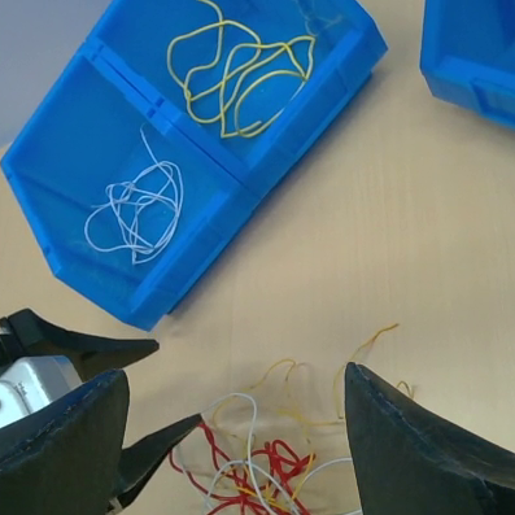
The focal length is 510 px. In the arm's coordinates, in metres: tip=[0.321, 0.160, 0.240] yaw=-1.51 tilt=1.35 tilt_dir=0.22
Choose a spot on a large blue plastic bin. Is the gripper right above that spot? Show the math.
Large blue plastic bin: at (462, 70)
Going straight down, the gripper lands at: (449, 464)
Offset right in the image: about 0.065 m
Offset up in the image: about 0.222 m
Image right, in the arm's axes = (cos(yaw), sin(yaw)) = (cos(-1.51), sin(-1.51)) = (0.061, -0.998)
Image up, in the arm's axes = (-sin(yaw), cos(yaw)) = (0.998, 0.061)
Move = offset right * image right + offset up * image up = 0.065 * (0.061, -0.998) + 0.222 * (0.998, 0.061) = (0.226, -0.051) m
Target = tip + move = (0.321, 0.160) + (0.226, -0.051) = (0.547, 0.109) m
Distance to move = sqrt(0.226^2 + (-0.051)^2) = 0.232 m
Lined up (within 0.02 m)? 0.232 >= 0.02, so no
